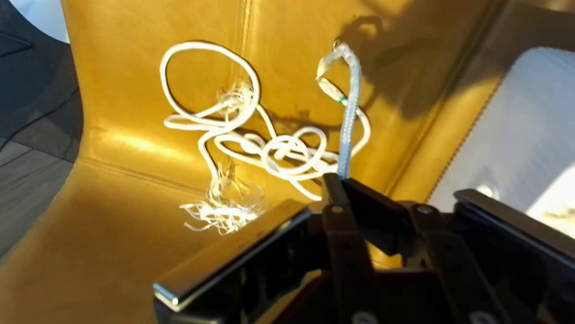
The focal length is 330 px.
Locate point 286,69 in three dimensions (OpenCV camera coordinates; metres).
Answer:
(0.000, -0.102, 0.365)

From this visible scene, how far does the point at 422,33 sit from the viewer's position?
30.9cm

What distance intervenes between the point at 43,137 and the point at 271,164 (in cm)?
158.3

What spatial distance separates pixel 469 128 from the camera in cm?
32.1

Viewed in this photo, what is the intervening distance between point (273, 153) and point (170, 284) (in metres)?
0.336

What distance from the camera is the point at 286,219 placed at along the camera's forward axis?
0.381 ft

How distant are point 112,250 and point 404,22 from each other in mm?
411

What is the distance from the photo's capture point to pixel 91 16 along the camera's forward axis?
386 mm

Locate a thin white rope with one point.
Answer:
(366, 129)

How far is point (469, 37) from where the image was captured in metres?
0.296

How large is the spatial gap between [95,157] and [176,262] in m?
0.191

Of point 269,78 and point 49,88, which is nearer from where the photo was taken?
point 269,78

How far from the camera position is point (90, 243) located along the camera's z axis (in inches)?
15.72

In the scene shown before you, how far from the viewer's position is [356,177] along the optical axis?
398 mm

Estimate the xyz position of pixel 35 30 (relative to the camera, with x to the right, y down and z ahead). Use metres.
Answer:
(-0.951, -0.498, 1.247)

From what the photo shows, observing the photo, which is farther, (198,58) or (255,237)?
(198,58)

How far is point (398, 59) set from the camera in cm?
32.5

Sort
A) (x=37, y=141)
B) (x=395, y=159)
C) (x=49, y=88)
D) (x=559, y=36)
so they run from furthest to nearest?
(x=37, y=141) → (x=49, y=88) → (x=395, y=159) → (x=559, y=36)
